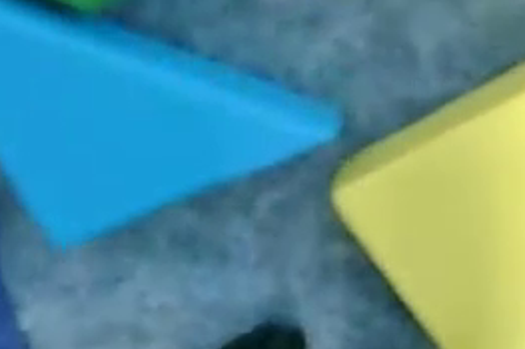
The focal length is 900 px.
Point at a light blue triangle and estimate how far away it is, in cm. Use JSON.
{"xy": [106, 124], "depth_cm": 10.5}
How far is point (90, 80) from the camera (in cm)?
10.3
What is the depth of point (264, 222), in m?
0.119
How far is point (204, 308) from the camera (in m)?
0.124
